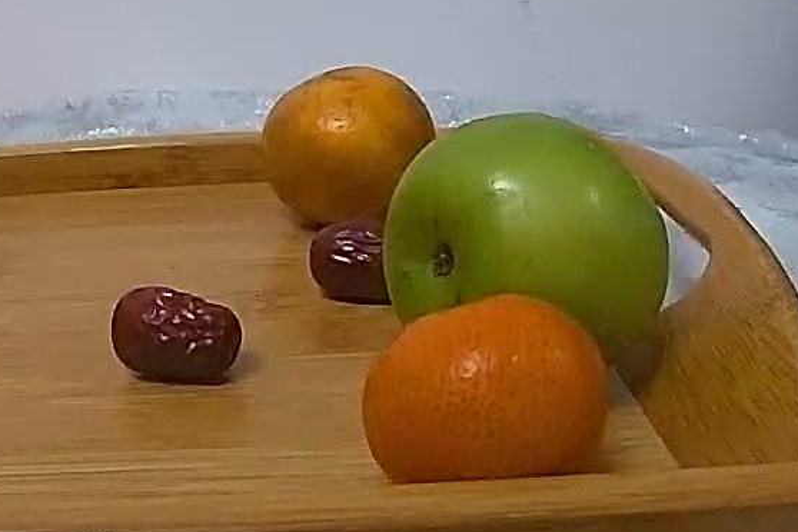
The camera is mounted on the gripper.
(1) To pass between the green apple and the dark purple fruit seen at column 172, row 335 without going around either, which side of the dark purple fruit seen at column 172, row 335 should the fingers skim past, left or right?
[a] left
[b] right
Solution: b
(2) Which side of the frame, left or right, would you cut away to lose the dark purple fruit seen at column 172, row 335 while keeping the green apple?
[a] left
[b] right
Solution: a
